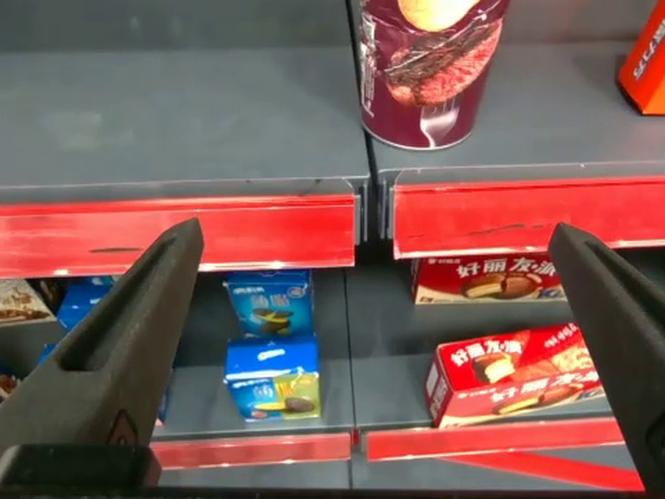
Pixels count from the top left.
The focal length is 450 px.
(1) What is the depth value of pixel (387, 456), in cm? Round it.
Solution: 54 cm
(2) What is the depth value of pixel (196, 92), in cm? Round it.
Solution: 28 cm
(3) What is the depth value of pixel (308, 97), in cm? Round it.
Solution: 27 cm
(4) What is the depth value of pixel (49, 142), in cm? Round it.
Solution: 26 cm
